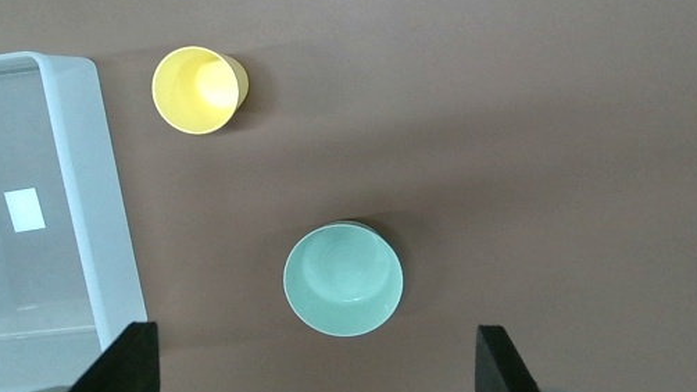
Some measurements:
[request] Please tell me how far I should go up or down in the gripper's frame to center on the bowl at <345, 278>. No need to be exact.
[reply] 5 inches down
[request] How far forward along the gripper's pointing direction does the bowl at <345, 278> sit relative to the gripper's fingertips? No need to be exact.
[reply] ~16 inches
